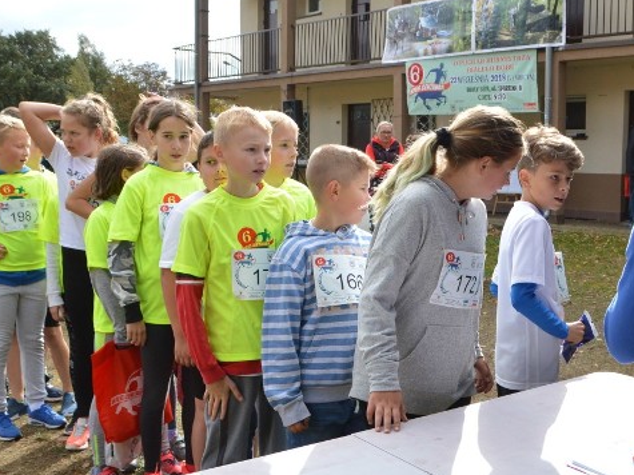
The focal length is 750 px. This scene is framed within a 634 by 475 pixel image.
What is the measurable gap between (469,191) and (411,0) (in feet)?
49.3

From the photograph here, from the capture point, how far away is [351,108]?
66.4 ft

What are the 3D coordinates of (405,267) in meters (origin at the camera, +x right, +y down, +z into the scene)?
(0.26, 0.09, 2.17)

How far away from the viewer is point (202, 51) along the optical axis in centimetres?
2229

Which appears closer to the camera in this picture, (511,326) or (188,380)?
(511,326)

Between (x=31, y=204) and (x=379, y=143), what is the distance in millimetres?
6417

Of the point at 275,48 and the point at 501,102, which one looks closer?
the point at 501,102

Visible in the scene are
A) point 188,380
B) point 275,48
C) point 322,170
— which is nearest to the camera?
point 322,170

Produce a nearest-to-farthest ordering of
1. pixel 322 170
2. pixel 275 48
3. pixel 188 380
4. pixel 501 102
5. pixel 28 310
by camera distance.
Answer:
1. pixel 322 170
2. pixel 188 380
3. pixel 28 310
4. pixel 501 102
5. pixel 275 48

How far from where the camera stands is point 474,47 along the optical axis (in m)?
14.4

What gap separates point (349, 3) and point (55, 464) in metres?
17.3

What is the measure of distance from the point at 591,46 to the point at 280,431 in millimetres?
12164

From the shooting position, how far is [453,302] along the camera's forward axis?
226cm

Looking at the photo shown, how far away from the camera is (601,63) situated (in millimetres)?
14400

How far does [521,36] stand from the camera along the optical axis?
13644mm

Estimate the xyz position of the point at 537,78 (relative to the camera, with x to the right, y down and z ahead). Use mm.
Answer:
(4193, -3039, 13937)

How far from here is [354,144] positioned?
19929 millimetres

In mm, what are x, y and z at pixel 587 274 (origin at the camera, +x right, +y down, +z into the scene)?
(3534, 479, 9495)

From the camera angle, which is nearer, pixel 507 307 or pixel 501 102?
pixel 507 307

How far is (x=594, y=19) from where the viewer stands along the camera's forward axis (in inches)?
556

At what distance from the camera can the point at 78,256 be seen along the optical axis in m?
4.22

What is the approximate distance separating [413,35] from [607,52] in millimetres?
4268

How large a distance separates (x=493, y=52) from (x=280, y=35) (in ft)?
23.9
